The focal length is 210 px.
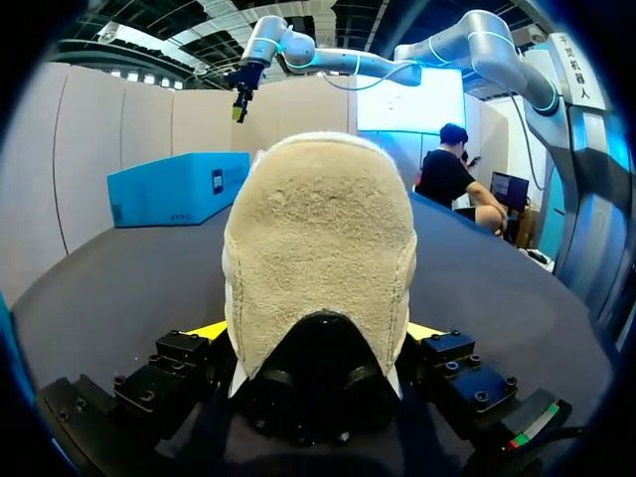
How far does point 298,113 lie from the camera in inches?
81.34

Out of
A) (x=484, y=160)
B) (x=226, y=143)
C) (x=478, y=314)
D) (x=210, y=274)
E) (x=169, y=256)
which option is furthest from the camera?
(x=226, y=143)

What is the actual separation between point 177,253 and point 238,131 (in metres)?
2.665

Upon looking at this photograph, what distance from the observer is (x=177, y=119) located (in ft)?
5.733

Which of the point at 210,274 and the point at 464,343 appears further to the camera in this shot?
the point at 210,274

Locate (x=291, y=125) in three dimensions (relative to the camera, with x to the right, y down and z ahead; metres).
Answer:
(-0.284, -1.357, 2.144)

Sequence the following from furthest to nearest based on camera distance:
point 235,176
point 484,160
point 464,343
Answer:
point 484,160, point 235,176, point 464,343

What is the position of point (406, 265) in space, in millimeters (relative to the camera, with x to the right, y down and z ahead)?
(29, 7, 62)

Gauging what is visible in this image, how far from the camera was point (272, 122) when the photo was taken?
2.180m

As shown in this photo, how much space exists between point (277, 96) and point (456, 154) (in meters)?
2.035

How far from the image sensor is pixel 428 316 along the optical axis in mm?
154

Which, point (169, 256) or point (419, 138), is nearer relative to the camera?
point (169, 256)

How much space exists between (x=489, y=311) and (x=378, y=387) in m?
0.183

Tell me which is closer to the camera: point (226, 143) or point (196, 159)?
point (196, 159)

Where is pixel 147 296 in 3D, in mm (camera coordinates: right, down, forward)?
(-173, 54, 159)

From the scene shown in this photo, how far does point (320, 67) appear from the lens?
0.527 metres

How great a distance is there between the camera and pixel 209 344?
0.069 m

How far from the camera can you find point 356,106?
1.880m

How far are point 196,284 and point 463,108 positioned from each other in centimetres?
202.7

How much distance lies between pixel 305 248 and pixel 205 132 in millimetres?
2804

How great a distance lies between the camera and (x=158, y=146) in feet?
5.441

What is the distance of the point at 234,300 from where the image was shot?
61 millimetres

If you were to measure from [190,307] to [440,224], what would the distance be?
0.471 m
